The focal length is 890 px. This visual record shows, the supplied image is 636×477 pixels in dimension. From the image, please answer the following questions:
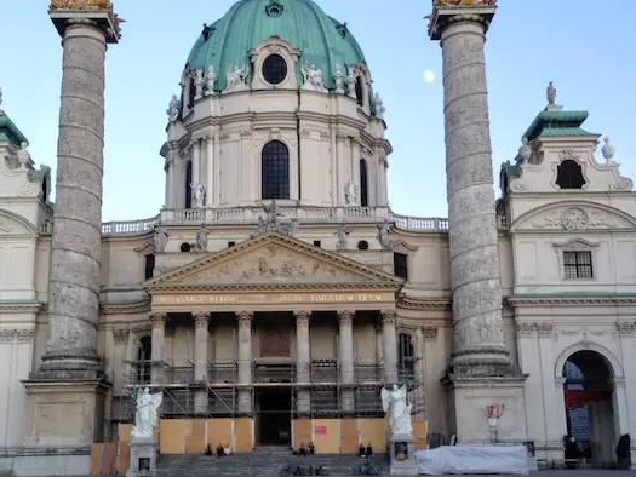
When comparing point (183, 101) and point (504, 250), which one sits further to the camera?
point (183, 101)

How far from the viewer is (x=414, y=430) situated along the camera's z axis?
37.9 m

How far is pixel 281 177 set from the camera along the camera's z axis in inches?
2023

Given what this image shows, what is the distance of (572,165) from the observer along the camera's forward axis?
4749 cm

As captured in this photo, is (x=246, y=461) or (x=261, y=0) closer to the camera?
(x=246, y=461)

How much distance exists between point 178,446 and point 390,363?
34.4ft

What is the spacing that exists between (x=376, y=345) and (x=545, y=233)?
10.6m

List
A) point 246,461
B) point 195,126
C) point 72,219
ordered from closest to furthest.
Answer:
point 246,461
point 72,219
point 195,126

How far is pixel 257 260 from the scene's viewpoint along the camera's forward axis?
42.5m

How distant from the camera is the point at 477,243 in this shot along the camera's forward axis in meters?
42.9

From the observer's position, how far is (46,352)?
41.6 meters

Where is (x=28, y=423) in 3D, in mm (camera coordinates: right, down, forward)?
(-13307, 8490, 40207)

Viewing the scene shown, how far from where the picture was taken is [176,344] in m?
44.5

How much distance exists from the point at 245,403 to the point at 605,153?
76.0 ft

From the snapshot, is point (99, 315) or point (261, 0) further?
point (261, 0)

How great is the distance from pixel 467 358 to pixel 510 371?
2060 mm

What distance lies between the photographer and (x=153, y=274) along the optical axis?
45.9 meters

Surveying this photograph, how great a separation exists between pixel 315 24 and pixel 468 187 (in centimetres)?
1808

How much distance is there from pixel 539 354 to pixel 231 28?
2750 cm

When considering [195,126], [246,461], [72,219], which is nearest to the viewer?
[246,461]

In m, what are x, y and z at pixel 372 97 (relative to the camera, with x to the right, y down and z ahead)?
(3.52, -9.13, 57.79)

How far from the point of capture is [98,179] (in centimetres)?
4443

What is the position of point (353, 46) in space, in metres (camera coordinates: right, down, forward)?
(2.25, -12.35, 57.50)
